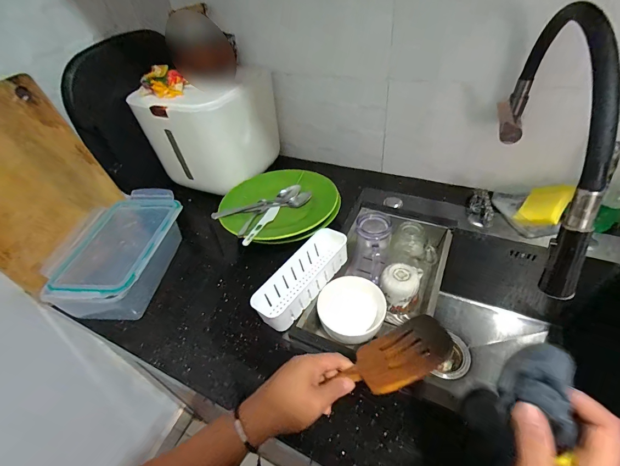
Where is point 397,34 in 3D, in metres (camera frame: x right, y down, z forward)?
(0.167, -0.377, 0.587)

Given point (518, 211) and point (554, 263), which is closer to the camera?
point (554, 263)

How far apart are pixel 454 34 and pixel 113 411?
120.4 centimetres

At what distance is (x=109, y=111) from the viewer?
0.662 metres

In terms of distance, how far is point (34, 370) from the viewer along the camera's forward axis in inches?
26.36

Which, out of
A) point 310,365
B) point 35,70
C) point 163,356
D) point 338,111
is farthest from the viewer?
point 338,111

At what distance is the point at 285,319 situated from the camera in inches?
19.95

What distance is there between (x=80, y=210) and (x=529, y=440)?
763mm

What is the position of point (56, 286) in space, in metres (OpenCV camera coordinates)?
(-0.411, 0.086, 0.501)

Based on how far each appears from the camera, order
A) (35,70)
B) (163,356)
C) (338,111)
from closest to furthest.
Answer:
(163,356)
(35,70)
(338,111)

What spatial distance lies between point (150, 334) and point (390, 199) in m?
0.551

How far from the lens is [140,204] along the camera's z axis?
64.2 cm

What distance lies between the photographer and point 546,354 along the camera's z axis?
239mm

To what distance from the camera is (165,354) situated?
497 millimetres

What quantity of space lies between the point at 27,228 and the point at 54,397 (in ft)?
1.448

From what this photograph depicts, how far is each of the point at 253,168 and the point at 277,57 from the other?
10.06 inches

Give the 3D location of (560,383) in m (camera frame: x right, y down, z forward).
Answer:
(0.187, 0.112, 0.230)

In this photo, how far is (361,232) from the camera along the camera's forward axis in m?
0.569

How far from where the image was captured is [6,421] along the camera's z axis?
2.169 ft

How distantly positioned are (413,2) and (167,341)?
28.60 inches

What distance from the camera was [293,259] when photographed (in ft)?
1.848

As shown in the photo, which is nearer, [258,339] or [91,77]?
[258,339]
